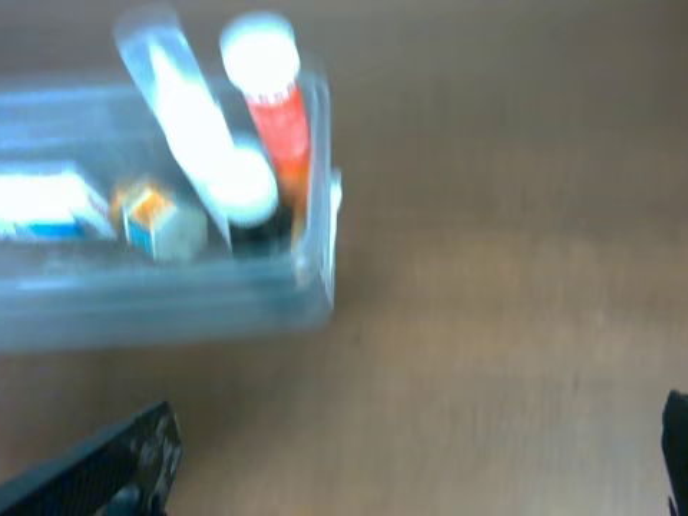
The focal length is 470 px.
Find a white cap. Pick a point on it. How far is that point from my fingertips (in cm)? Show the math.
Where the fingertips would meet: pixel (400, 427), depth ≈ 9.5 cm
White cap: pixel (260, 56), depth ≈ 21.8 cm
Ahead = object depth - fingertip depth = 21.8 - 9.5 = 12.3 cm
Right of the fingertips ≈ -6.6 cm
Down from the fingertips ≈ -12.9 cm
Total distance = √(ahead² + right² + down²) = √(12.3² + (-6.6)² + (-12.9)²) = 19.0 cm
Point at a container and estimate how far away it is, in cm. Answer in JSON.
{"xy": [72, 295], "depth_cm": 22.2}
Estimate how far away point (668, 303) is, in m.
0.297
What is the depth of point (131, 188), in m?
0.308
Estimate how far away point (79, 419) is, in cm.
27.4
